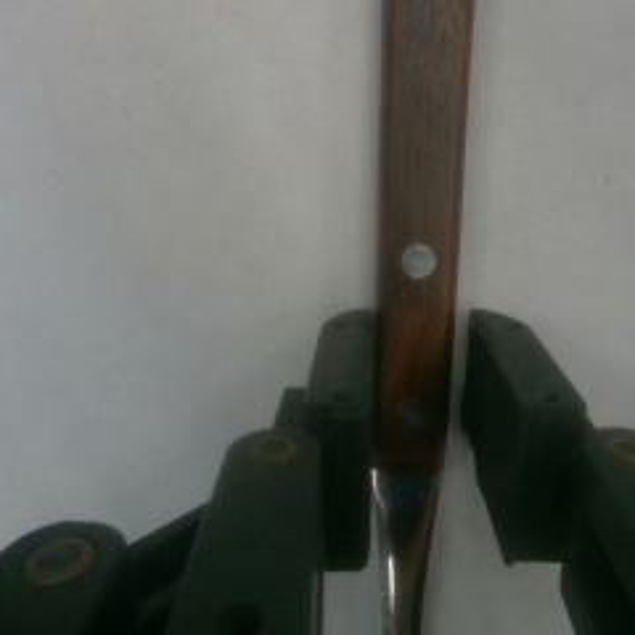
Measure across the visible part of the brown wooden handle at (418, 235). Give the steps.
Physical size ≈ 1.2 cm
Edges: (379, 234), (458, 236)
Size in pixels = √((458 − 379)² + (236 − 234)²) = 79 px
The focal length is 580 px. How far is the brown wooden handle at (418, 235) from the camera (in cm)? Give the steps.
Depth = focal length × physical size ÷ size in pixels = 580 × 1.2 ÷ 79 = 8.8 cm
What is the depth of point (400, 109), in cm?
8.3
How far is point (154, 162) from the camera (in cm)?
11.0
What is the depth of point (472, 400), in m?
0.09
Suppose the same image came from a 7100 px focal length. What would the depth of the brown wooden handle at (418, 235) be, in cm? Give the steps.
Depth = focal length × physical size ÷ size in pixels = 7100 × 1.2 ÷ 79 = 107.8 cm
